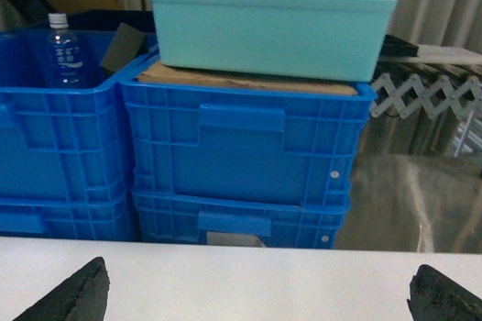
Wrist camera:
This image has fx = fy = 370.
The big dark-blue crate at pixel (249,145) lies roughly 0.382 m from the fingertips.
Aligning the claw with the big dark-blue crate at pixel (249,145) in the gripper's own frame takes 0.015 m right and 0.117 m down.
